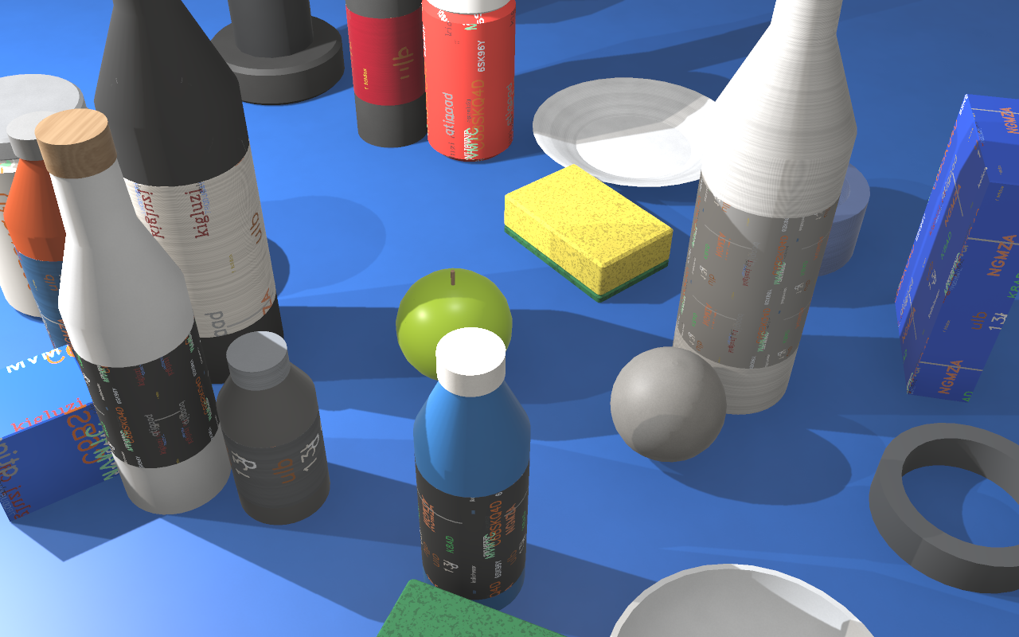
Euclidean distance the spot at pixel <665, 310> to the bottle @ <272, 431>: 30 centimeters
further back: the spot at pixel <227, 17> or the bottle @ <272, 431>: the spot at pixel <227, 17>
the ball @ <668, 404> range from camera: 56 centimeters
lens-to-spot at pixel <943, 614> distance: 53 centimeters
range to the box @ <963, 255>: 58 centimeters
depth of the spot at pixel <969, 502>: 59 centimeters
depth reading for the spot at pixel <674, 558>: 56 centimeters
depth gap the spot at pixel <665, 310> vs the spot at pixel <145, 504>: 14 centimeters
